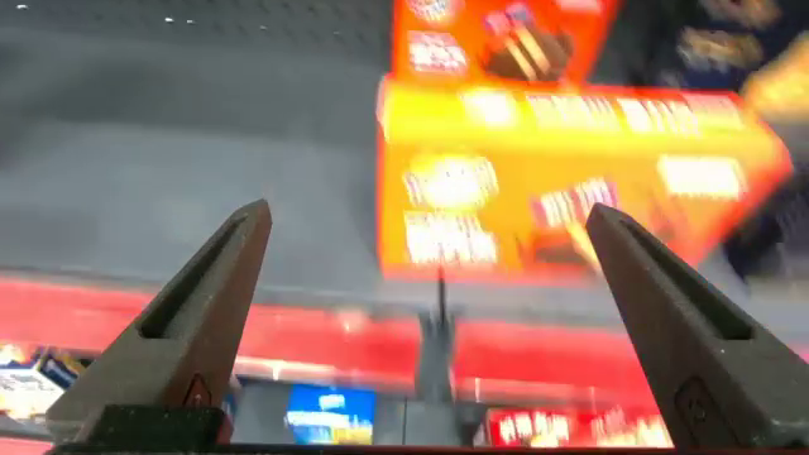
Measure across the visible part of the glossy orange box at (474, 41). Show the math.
True span ≈ 18.3 cm
Endpoints: (395, 41), (602, 41)
Span in pixels = 602 − 395 = 207 px
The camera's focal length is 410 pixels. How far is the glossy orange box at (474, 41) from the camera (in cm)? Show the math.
Depth = focal length × true span / span in pixels = 410 × 18.3 / 207 = 36.2 cm
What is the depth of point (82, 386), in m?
0.066
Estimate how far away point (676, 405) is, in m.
0.084
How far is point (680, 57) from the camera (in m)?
0.337
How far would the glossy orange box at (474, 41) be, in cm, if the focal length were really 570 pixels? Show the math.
Depth = focal length × true span / span in pixels = 570 × 18.3 / 207 = 50.4 cm
